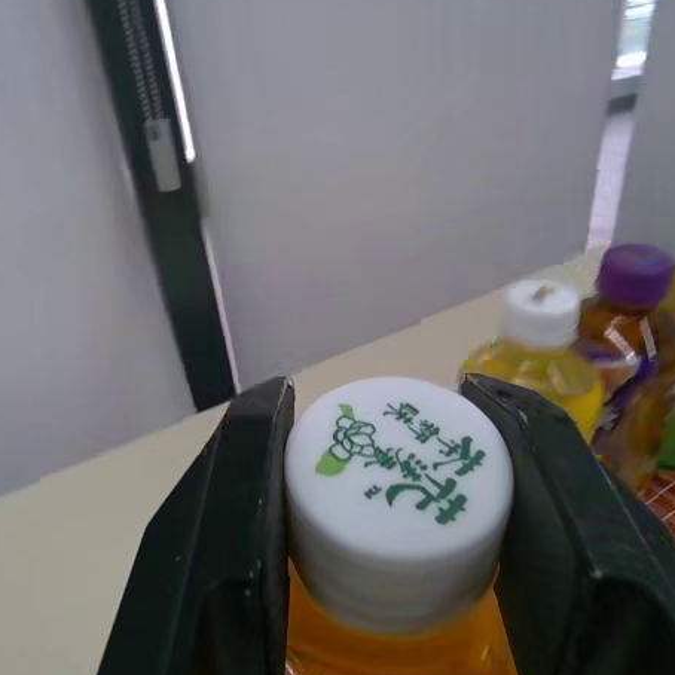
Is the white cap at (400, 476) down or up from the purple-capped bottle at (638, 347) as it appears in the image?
Down.
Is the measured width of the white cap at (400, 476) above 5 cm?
No.
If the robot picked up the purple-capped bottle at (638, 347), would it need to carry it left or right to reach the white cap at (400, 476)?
Left.
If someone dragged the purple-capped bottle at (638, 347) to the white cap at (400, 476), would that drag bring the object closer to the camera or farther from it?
Closer.
